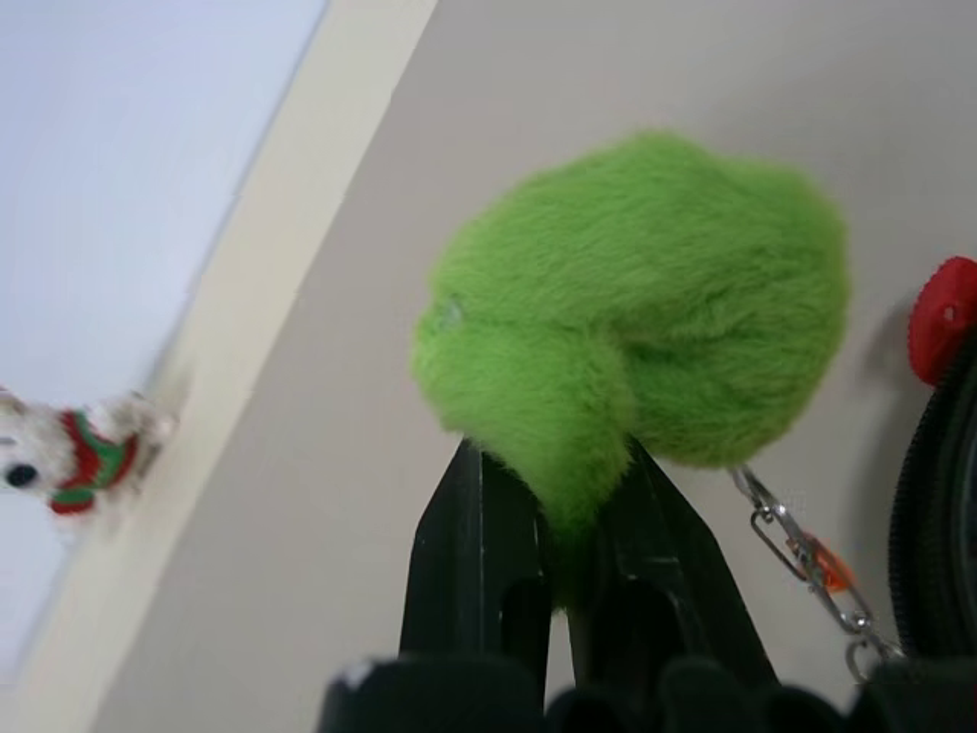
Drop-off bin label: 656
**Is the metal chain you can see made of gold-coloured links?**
No, the links are silver-coloured.

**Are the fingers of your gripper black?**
Yes, your gripper's fingers are black.

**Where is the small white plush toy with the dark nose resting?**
It is on the cream-coloured strip along the edge of the grey surface.

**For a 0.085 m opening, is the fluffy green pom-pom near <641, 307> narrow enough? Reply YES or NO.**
YES

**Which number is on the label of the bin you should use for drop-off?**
The drop-off bin label is 656.

